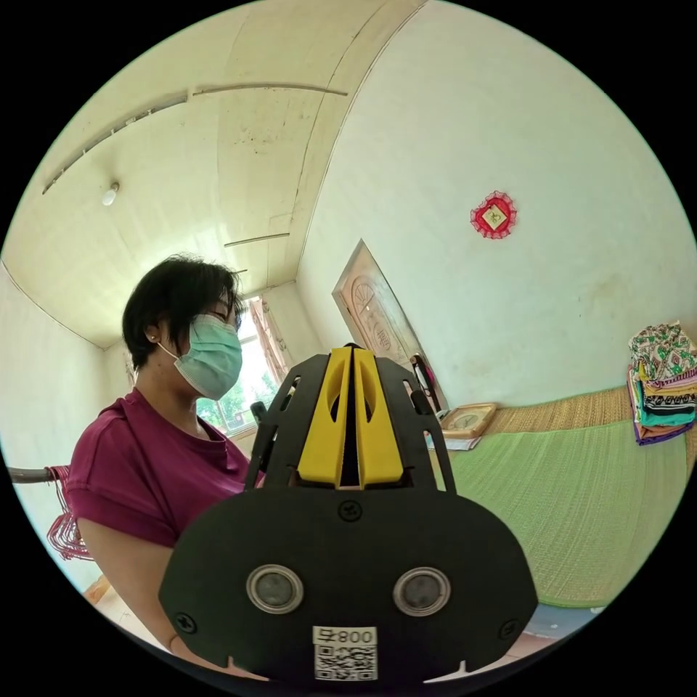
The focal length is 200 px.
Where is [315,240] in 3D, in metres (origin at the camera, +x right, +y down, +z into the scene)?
(-0.488, -1.579, 2.569)

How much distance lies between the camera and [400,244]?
1463 millimetres

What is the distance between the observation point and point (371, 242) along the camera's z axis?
1.732 m

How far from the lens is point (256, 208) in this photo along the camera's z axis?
5.980ft

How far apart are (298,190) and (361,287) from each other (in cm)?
138.1

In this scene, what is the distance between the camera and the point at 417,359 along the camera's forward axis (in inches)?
69.72

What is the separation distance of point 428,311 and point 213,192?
7.637ft

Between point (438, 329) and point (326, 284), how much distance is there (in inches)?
72.70

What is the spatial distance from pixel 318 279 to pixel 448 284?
2160mm

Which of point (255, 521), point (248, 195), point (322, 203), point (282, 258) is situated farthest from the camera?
point (282, 258)

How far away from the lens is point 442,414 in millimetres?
1511

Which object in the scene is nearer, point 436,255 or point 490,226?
point 490,226

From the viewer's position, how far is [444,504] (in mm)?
44

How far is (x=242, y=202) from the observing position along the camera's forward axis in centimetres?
163.3

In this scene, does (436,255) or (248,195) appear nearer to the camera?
(436,255)

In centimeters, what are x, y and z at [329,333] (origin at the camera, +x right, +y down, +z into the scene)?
(-33.7, -33.1, 335.4)

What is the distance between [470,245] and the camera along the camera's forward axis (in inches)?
39.61

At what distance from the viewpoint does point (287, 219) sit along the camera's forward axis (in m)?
2.214

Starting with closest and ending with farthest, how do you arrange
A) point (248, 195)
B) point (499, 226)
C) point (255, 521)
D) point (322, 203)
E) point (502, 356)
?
point (255, 521) < point (499, 226) < point (502, 356) < point (248, 195) < point (322, 203)

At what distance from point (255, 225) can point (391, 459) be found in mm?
2827

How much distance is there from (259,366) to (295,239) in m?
2.271

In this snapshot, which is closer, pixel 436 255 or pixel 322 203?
pixel 436 255

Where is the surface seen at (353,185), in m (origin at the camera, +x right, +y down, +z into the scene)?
(0.035, -1.595, 1.544)
